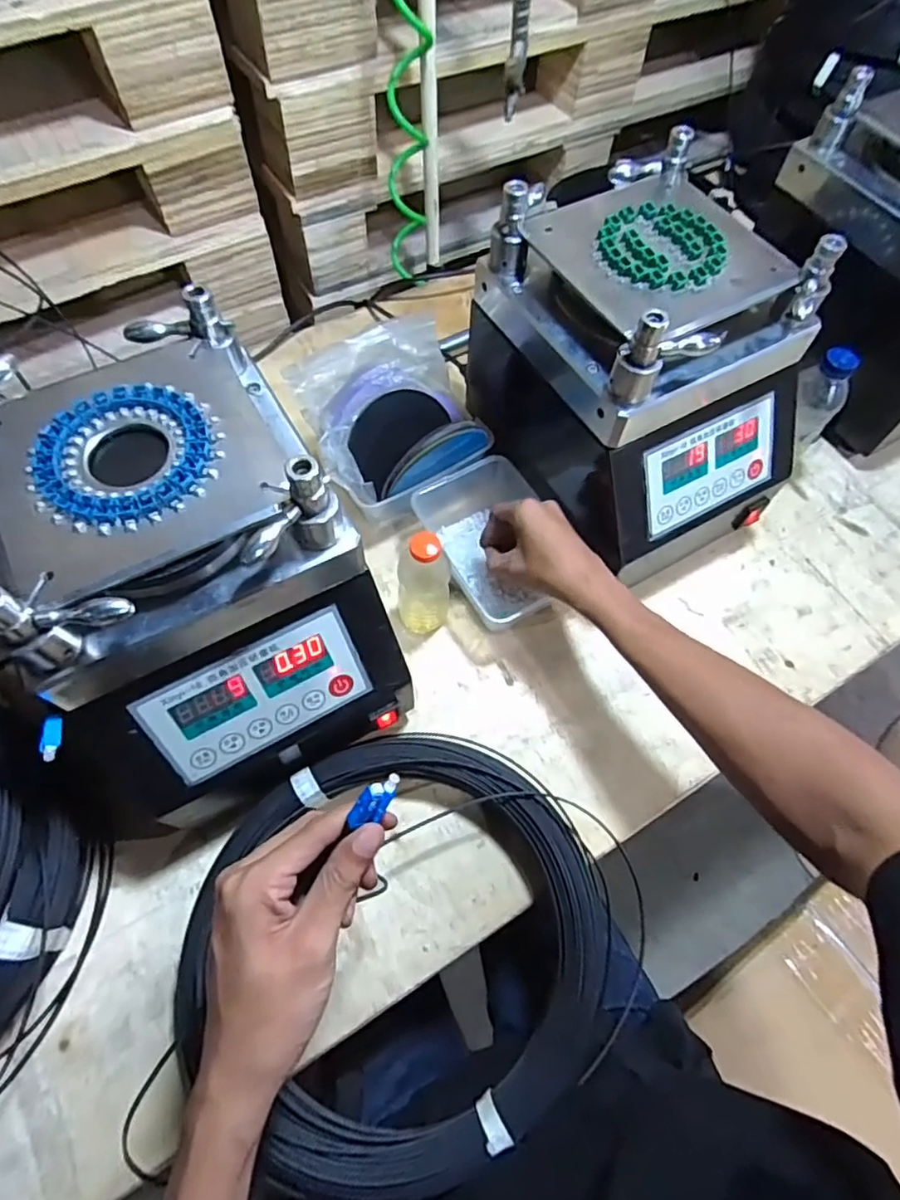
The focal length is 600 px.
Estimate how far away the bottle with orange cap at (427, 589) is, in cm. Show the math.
Edges: (423, 530), (423, 637)
True size ≈ 10.2 cm
Size in pixels = 637 - 530 = 107 px
Depth = focal length · true size / size in pixels = 600 · 10.2 / 107 = 57.2 cm
